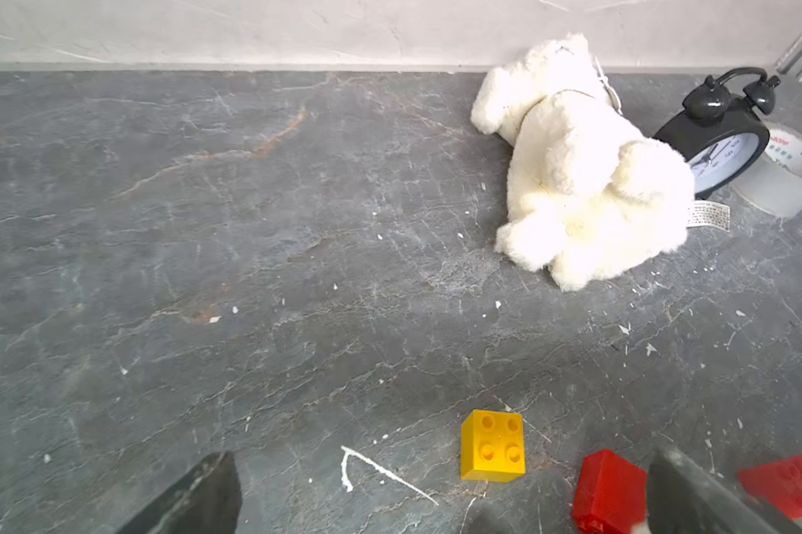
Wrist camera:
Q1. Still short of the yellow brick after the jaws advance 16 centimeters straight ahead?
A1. No

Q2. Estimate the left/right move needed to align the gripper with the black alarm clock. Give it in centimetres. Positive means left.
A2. -25.2

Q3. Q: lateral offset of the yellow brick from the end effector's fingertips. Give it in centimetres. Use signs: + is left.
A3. -3.0

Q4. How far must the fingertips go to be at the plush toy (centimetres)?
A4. 24.7

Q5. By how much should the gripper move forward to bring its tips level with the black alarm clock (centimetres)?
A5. 32.4

